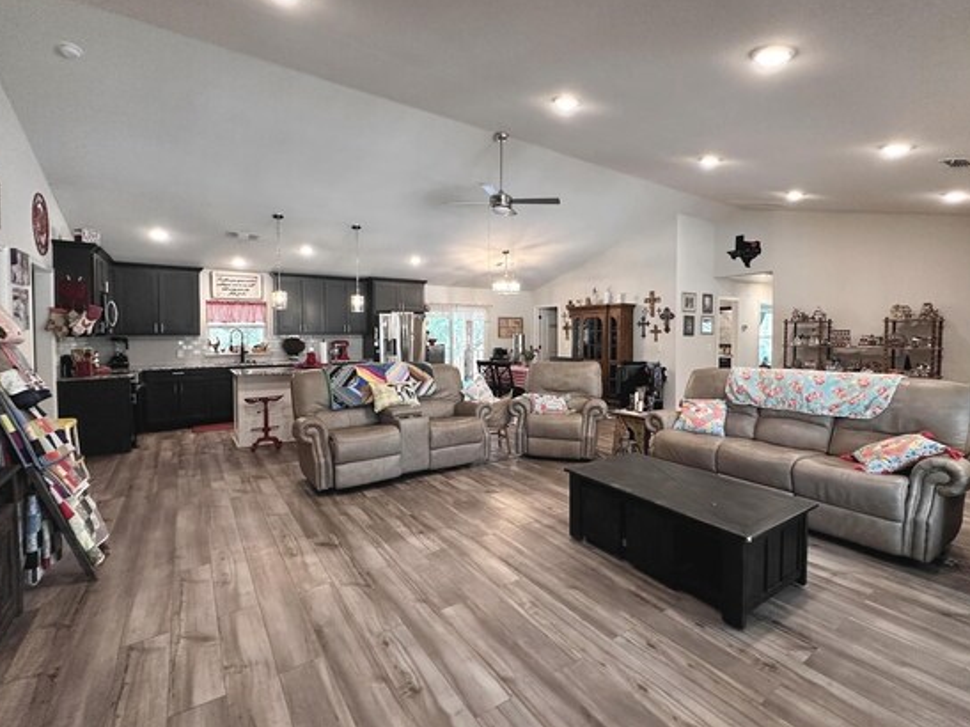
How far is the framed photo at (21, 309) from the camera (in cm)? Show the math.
Edges: (21, 287), (22, 331)
Actual size ≈ 32.7 cm
Size in pixels = √((22 - 21)² + (331 - 287)²) = 44 px
Focal length ≈ 480 px
Depth = focal length × actual size / size in pixels = 480 × 32.7 / 44 = 356.7 cm
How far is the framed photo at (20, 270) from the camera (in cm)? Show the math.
Edges: (19, 249), (20, 287)
Actual size ≈ 28.1 cm
Size in pixels = √((20 - 19)² + (287 - 249)²) = 38 px
Depth = focal length × actual size / size in pixels = 480 × 28.1 / 38 = 354.9 cm
